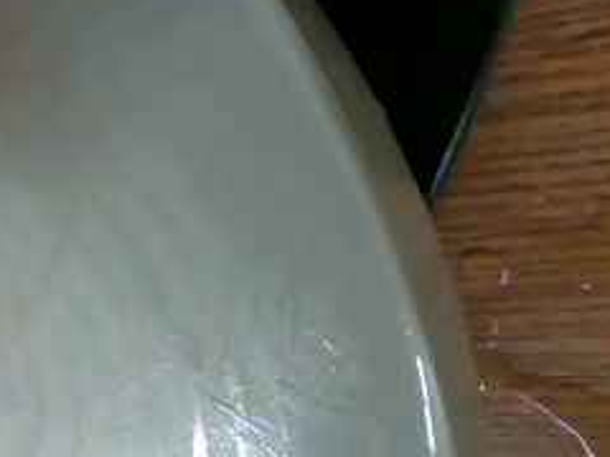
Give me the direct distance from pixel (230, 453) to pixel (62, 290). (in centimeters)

Straight line: 4 cm.

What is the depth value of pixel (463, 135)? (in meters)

About 0.11 m.

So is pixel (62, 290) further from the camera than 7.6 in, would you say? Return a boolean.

false

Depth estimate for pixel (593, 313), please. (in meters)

About 0.11 m.

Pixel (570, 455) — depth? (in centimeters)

12 cm.

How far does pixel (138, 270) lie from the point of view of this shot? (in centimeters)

13 cm, roughly.

